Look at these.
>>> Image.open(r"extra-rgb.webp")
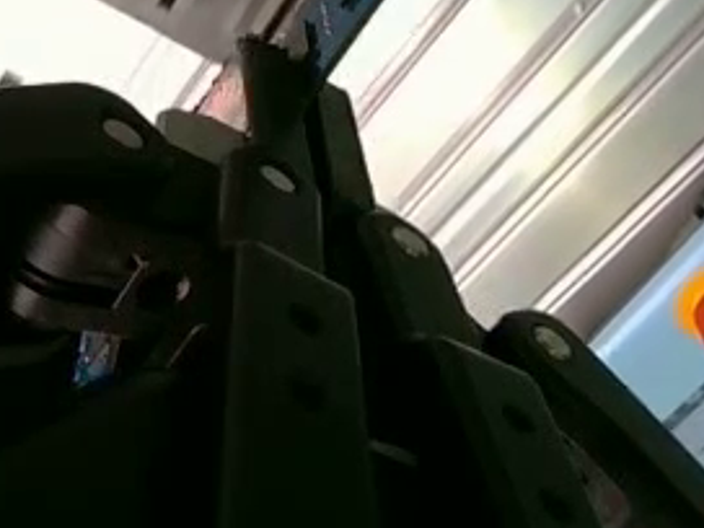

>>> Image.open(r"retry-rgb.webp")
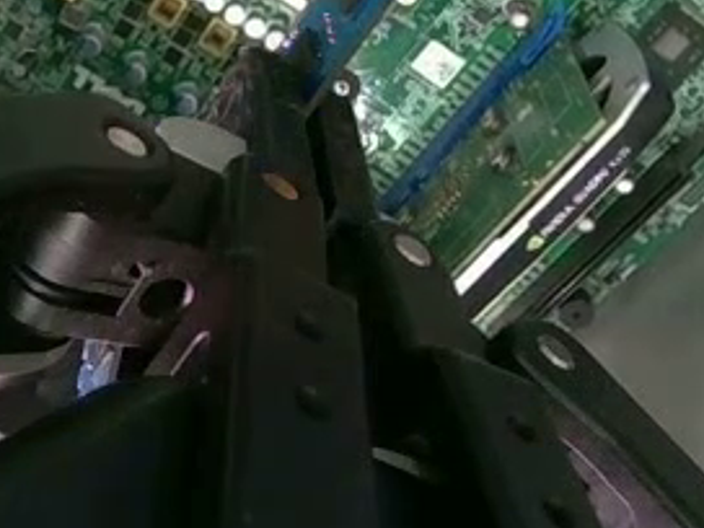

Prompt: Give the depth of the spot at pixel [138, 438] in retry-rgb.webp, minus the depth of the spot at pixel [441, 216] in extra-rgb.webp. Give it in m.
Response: -0.343 m

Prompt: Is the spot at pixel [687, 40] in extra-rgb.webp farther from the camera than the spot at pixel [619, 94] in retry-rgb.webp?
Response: Yep

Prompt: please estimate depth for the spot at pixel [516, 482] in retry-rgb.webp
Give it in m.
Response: About 0.092 m

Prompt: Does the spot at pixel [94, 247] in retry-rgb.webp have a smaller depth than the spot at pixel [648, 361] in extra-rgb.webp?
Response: Yep

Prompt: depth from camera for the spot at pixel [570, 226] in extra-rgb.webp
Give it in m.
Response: About 0.432 m

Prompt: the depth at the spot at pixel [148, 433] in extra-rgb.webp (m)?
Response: About 0.084 m

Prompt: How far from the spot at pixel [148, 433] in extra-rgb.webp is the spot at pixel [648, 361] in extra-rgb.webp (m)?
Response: About 0.362 m

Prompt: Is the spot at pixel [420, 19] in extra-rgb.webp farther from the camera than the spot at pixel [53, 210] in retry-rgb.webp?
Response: Yep

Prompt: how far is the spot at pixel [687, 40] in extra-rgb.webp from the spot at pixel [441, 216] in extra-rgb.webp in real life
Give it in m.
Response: About 0.113 m

